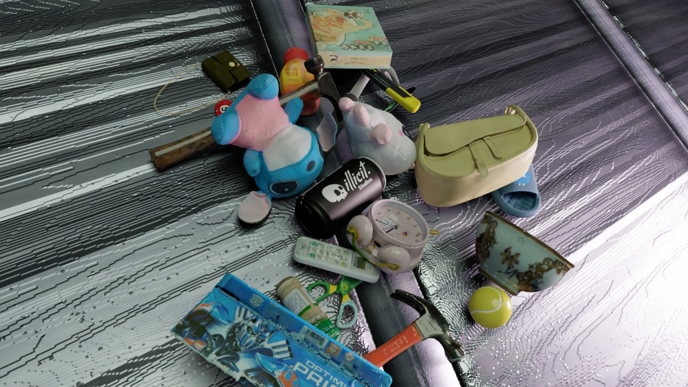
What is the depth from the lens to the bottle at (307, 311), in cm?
68.8
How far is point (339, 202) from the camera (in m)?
0.75
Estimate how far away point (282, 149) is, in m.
0.72
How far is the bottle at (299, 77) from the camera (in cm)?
91.6
